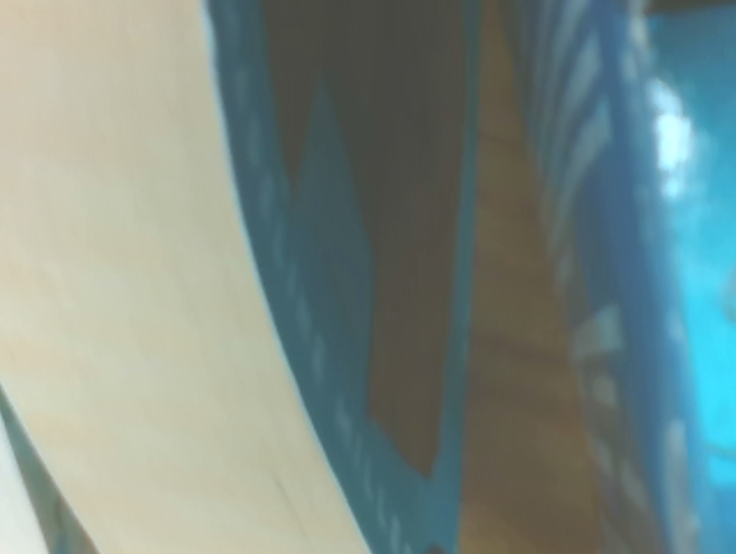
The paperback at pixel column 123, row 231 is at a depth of 0.133 meters.
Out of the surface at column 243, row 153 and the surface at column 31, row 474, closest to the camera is the surface at column 243, row 153.
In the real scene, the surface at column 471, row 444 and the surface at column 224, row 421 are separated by 0.081 meters, point to point.
